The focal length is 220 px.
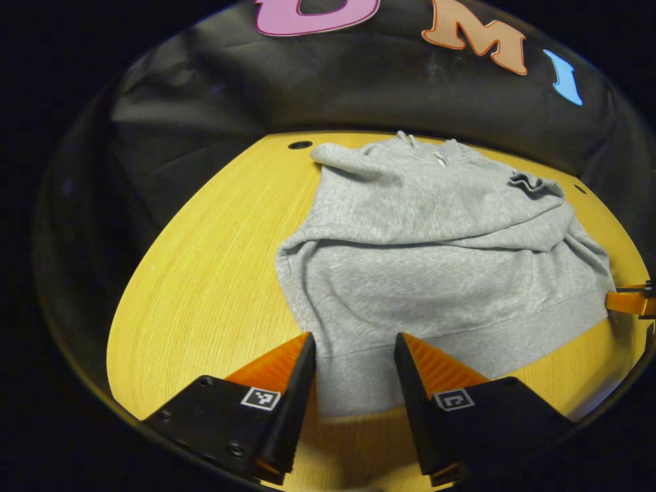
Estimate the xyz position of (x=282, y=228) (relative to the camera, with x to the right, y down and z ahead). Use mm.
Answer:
(-50, -22, 237)

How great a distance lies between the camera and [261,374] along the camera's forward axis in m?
0.086

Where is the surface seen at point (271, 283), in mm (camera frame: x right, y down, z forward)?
(-50, 37, 186)

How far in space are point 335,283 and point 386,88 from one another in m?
0.496

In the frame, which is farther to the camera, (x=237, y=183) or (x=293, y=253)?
(x=237, y=183)

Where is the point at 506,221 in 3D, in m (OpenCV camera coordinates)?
(0.192, -0.032, 0.178)

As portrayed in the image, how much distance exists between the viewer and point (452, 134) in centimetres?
43.6

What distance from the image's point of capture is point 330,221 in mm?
209

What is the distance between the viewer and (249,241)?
8.96 inches

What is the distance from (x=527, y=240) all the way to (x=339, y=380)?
227 millimetres

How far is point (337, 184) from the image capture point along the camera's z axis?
0.252 m

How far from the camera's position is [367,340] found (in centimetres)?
13.4

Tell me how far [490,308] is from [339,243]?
146mm

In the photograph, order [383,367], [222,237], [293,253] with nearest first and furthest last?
[383,367], [293,253], [222,237]

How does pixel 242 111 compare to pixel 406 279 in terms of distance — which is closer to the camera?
pixel 406 279

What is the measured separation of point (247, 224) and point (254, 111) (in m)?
0.412

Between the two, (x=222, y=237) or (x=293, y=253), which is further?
(x=222, y=237)

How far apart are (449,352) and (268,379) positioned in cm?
11.5

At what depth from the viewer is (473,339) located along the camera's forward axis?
0.116m

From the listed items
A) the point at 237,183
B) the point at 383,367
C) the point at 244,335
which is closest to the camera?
the point at 383,367

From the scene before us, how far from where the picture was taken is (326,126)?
0.481m

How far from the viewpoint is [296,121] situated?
470mm

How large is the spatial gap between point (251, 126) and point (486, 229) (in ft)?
1.903
